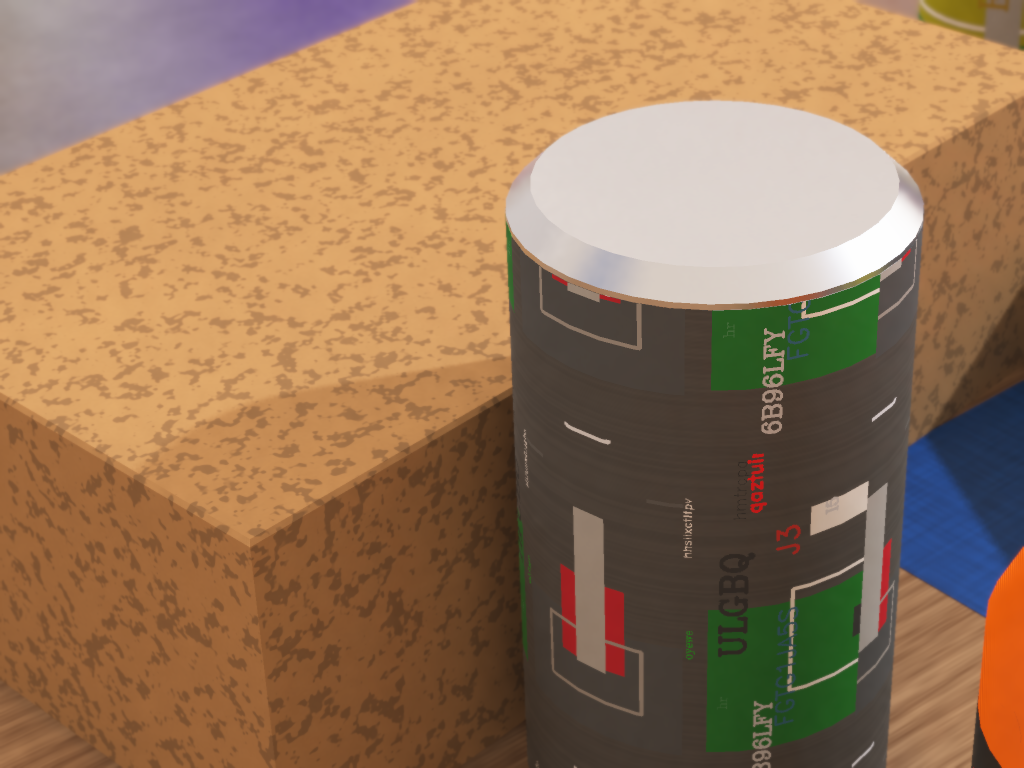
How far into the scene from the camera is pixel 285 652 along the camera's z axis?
0.376 meters

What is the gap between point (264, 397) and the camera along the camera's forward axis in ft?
1.302

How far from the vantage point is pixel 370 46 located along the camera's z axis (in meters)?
0.526

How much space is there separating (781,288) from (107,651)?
15.0cm

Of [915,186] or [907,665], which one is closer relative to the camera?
[915,186]

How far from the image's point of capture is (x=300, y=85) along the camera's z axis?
509mm

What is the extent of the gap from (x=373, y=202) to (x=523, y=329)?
0.352 ft

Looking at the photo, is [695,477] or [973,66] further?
[973,66]

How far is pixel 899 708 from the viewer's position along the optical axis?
1.429 ft

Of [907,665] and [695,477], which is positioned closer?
[695,477]

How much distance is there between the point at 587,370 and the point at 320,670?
0.076 meters

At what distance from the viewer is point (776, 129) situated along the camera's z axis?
0.373 m

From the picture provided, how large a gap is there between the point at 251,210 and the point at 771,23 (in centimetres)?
14.2

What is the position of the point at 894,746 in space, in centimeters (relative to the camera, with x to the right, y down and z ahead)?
(7.2, 6.8, 42.6)

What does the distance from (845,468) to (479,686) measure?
0.097 metres

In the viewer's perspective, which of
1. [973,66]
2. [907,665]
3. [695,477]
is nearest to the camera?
[695,477]

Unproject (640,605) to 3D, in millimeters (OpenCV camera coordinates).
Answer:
(21, 36, 366)

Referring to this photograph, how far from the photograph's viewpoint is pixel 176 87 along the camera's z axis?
2317 millimetres

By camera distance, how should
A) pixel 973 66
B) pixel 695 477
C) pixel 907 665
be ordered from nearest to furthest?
pixel 695 477 < pixel 907 665 < pixel 973 66

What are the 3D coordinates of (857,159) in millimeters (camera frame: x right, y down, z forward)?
(55, -36, 363)

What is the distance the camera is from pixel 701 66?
1.673 feet

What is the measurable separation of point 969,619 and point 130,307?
0.178 m

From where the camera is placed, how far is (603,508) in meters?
0.359
